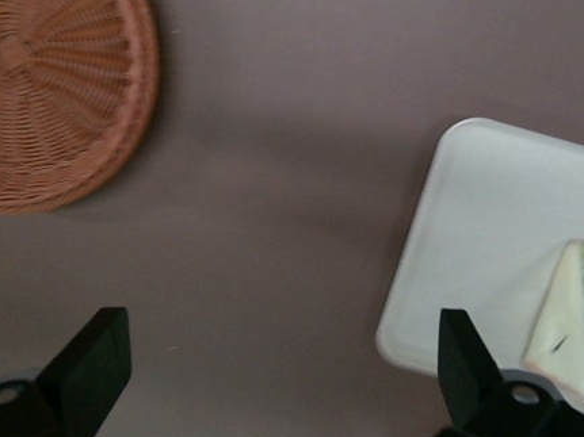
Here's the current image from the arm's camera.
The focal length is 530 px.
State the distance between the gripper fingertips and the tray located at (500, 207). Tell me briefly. roughly 38.4 centimeters
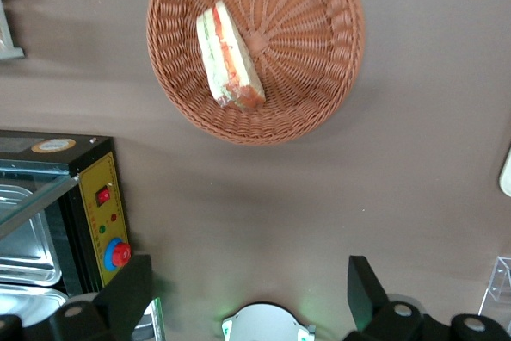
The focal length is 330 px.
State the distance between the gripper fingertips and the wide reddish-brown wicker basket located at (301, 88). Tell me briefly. roughly 37.9 centimeters
